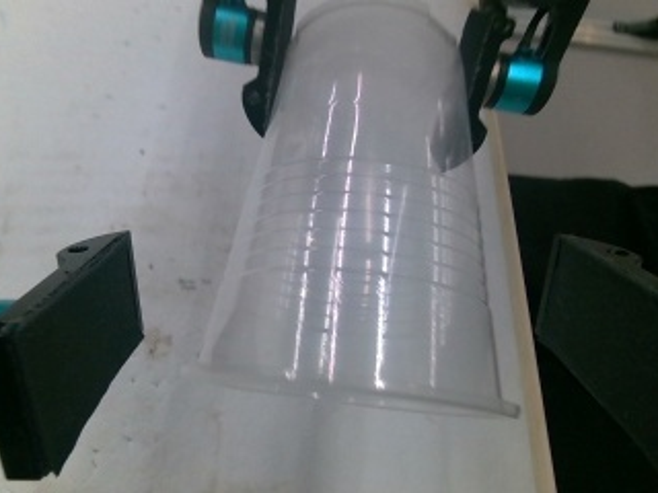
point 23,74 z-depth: 25.3 centimeters
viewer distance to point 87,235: 22.1 centimeters
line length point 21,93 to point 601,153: 117.5 centimeters
